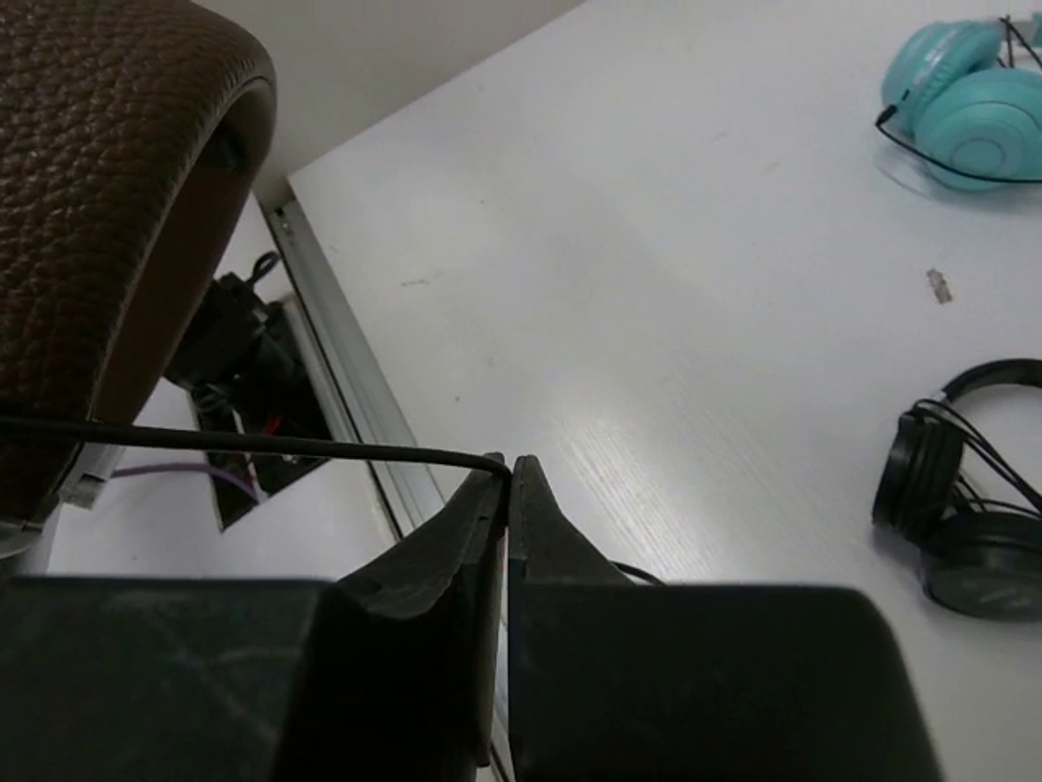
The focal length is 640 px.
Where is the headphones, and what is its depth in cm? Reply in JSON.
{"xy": [979, 544], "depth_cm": 31.1}
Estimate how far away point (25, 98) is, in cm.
7.4
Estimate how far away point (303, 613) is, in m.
0.032
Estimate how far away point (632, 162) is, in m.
0.596
